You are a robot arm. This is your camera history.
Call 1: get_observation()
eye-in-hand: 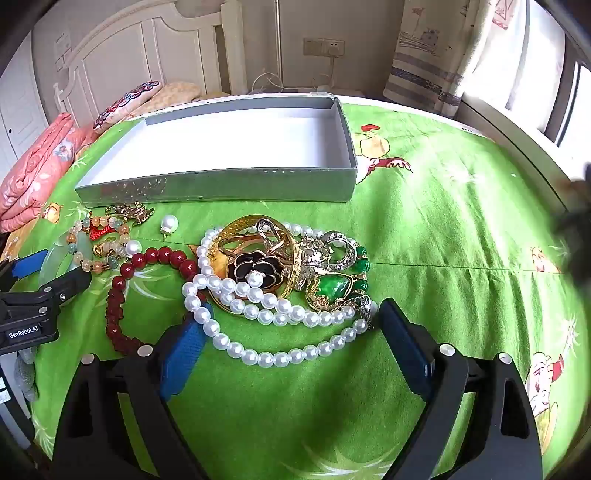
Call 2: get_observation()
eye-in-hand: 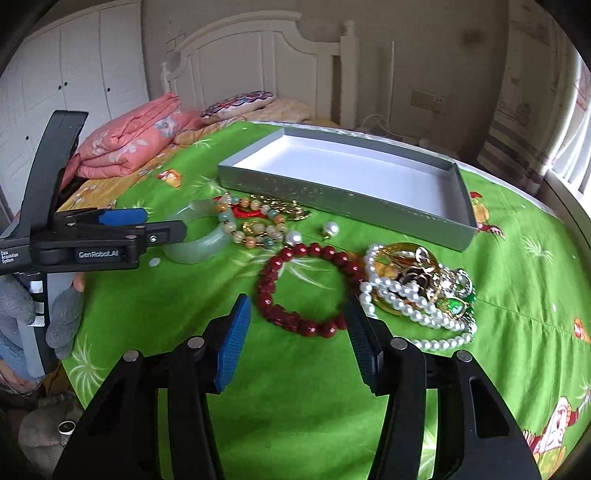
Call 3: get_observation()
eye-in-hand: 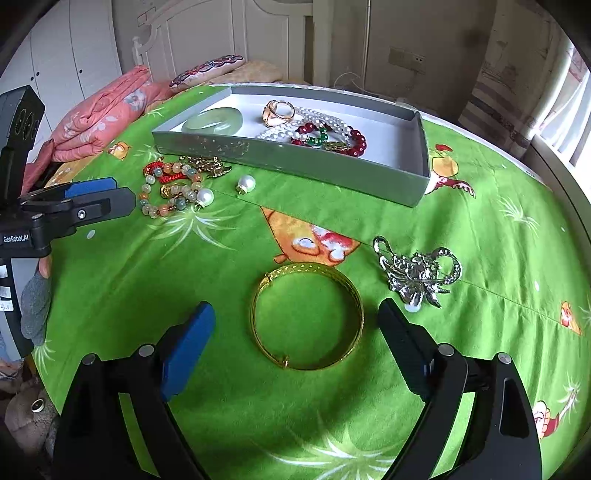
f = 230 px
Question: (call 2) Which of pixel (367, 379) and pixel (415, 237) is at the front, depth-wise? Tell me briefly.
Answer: It's pixel (367, 379).

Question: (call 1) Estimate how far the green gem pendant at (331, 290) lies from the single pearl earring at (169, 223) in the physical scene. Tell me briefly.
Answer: Roughly 0.121 m in a straight line.

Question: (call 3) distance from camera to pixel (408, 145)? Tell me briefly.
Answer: 0.220 m or so.

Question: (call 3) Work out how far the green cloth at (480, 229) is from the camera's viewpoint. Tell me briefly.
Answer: Estimated at 0.152 m.

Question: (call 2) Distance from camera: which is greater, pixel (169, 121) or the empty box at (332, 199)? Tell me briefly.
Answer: It's pixel (169, 121).

